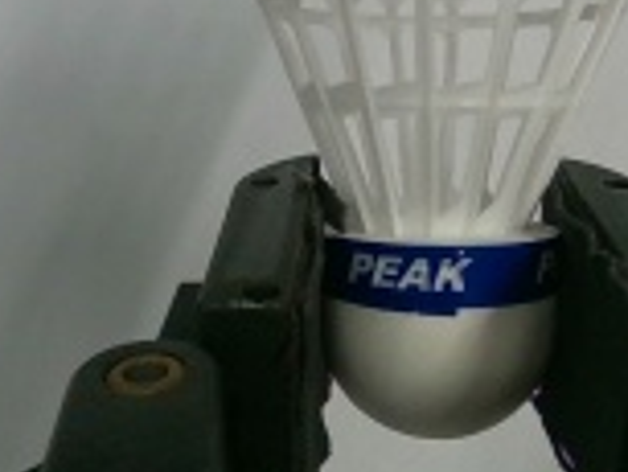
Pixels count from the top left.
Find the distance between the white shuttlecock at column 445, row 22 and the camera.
Roughly 7.6 centimeters from the viewpoint.
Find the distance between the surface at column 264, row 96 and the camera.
Roughly 22.8 centimeters from the viewpoint.
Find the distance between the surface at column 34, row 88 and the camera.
Roughly 22.5 centimeters from the viewpoint.
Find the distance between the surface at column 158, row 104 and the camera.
Roughly 22.7 centimeters from the viewpoint.
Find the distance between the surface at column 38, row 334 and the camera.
Roughly 22.1 centimeters from the viewpoint.
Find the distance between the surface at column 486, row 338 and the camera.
Roughly 8.9 centimeters from the viewpoint.
